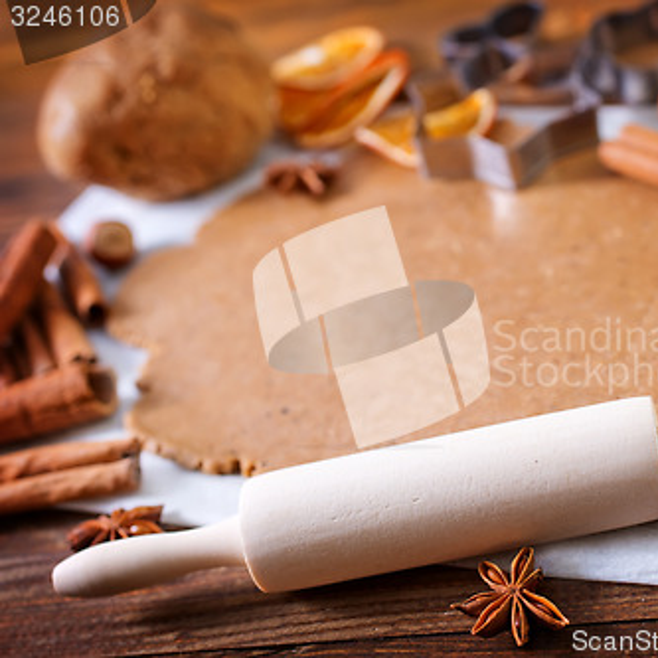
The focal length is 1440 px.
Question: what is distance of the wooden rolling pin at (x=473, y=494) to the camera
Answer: About 37.1 centimetres.

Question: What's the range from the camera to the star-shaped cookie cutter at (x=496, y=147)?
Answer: About 49.4 centimetres.

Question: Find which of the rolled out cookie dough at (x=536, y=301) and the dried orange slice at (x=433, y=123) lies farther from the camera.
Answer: The dried orange slice.

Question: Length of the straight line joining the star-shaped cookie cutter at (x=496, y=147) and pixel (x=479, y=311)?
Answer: About 7.1 centimetres.

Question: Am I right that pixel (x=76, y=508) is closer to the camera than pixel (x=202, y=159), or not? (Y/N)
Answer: Y.

